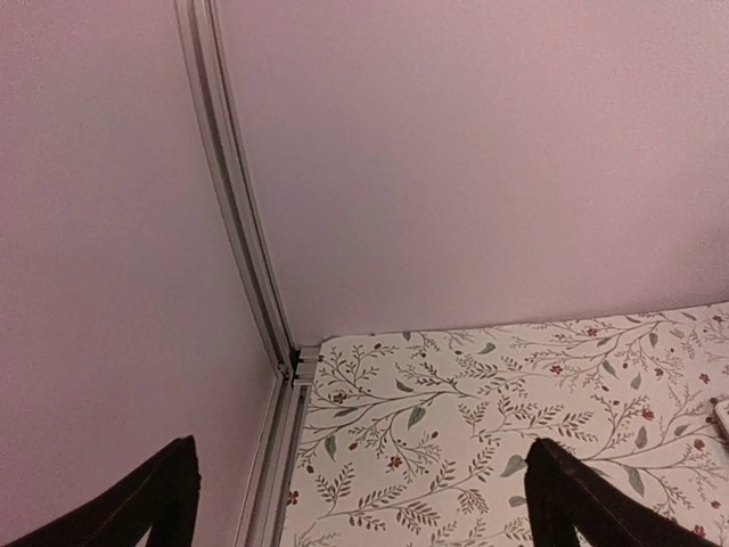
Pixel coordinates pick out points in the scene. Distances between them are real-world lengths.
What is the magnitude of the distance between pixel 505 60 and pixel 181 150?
323 mm

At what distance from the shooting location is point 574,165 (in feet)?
1.256

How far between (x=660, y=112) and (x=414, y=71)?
29.7 cm

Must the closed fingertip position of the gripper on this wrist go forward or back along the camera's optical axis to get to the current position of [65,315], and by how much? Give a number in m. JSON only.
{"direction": "forward", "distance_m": 0.081}

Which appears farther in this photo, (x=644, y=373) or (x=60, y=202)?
(x=644, y=373)

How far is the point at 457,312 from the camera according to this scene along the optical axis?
0.495m

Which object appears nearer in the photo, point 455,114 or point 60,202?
point 60,202

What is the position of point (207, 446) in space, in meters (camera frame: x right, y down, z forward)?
(-0.141, 0.164, 0.314)

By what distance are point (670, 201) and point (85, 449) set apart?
63.4 centimetres

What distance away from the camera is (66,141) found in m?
0.177

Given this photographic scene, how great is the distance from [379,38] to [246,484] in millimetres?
483

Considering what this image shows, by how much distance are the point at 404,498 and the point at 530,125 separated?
1.282ft

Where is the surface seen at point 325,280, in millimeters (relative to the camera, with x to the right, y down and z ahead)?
(-44, 16, 476)

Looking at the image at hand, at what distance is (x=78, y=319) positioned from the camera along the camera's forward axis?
0.185 m

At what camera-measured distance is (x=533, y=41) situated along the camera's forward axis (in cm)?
31.7

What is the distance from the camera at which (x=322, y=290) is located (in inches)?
19.06

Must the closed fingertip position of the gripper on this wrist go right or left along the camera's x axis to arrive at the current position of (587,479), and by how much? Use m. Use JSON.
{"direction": "right", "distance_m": 0.050}

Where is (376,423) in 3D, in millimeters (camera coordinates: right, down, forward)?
(16, 166, 394)

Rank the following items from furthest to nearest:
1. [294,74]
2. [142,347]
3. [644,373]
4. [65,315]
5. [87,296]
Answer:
[644,373] → [294,74] → [142,347] → [87,296] → [65,315]

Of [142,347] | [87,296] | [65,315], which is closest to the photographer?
[65,315]

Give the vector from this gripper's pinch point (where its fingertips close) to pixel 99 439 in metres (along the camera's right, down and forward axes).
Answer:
(-0.160, 0.052, 0.091)

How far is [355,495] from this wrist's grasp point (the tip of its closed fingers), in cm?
28.3

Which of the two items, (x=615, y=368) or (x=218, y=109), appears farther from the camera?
(x=615, y=368)

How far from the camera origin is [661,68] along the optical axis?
0.309 metres

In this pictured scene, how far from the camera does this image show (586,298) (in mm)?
474

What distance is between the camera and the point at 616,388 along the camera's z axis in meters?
0.373

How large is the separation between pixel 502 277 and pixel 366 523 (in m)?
0.323
